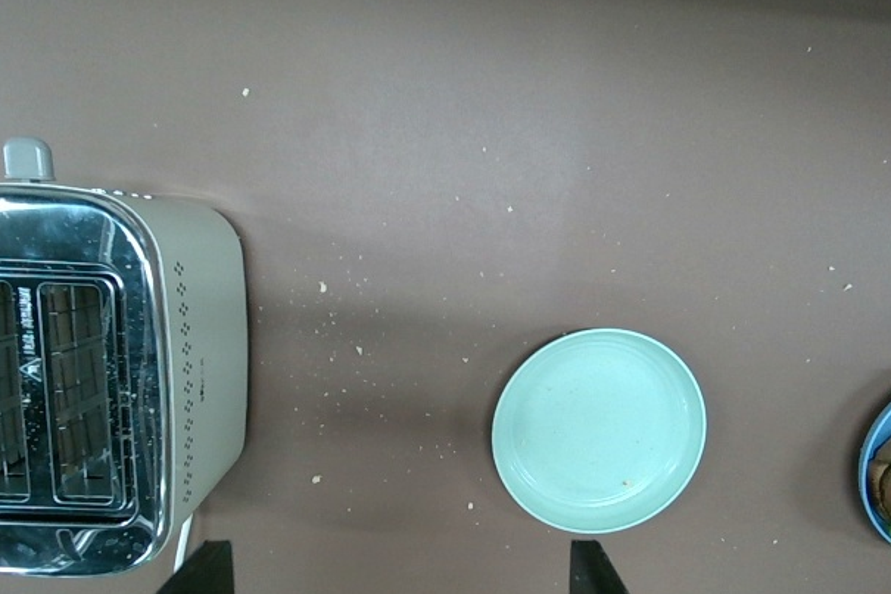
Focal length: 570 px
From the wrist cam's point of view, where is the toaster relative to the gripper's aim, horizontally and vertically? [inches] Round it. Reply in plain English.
Aiming the tool tip at the toaster without moving forward requires 7 inches left and 2 inches up.
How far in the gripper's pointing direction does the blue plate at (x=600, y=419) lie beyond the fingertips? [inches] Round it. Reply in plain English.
Counting only the direction the gripper points, the blue plate at (x=600, y=419) is ahead of the jaw tips by 15 inches.
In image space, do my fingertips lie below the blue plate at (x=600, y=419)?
Yes.
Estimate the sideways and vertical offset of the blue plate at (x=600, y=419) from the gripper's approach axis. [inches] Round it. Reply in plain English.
Aligning the claw with the blue plate at (x=600, y=419) in the gripper's frame takes 6 inches right and 2 inches down.
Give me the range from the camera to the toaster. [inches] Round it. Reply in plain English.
By my estimate, the toaster is 13 inches from the camera.
